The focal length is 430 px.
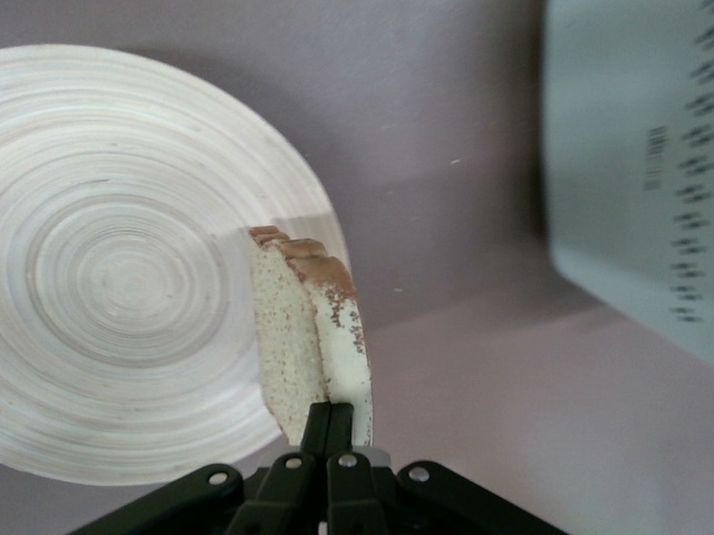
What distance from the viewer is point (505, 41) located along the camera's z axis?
30.0cm

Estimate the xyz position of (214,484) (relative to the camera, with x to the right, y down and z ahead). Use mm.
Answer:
(-36, 53, 105)

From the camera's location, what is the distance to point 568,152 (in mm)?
283

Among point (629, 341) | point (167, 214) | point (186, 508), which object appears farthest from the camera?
point (629, 341)

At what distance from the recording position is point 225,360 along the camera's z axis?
0.33 metres

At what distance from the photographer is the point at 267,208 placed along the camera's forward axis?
28.7cm

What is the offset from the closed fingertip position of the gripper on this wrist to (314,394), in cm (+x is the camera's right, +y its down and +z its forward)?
(-0.7, -1.2, 0.0)

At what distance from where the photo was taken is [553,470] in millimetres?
459

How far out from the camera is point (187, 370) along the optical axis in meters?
0.33

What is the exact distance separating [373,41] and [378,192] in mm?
101

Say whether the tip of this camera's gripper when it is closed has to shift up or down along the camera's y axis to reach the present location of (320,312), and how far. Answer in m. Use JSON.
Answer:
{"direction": "up", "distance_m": 0.045}

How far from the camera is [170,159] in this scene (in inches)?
10.71

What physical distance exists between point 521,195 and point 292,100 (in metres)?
0.19

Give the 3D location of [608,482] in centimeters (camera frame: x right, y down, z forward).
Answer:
(28.0, 23.9, 48.0)

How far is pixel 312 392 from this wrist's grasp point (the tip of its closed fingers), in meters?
0.01

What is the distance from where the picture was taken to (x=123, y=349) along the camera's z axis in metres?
0.33

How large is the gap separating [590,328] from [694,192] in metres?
0.23

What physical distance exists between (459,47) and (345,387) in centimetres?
25.3

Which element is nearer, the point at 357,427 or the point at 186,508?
the point at 186,508

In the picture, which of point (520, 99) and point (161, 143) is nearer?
point (161, 143)

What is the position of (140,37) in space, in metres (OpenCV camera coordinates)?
(-0.137, -0.145, 0.266)

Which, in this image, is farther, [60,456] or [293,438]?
[60,456]

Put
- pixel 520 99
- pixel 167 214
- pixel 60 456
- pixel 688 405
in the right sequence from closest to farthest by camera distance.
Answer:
pixel 167 214
pixel 520 99
pixel 60 456
pixel 688 405

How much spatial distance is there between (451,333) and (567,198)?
14.6 centimetres

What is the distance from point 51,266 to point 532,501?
507mm

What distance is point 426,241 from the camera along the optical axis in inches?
13.46

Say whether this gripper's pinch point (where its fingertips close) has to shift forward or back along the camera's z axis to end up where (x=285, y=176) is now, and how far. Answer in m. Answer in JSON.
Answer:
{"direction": "forward", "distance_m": 0.107}
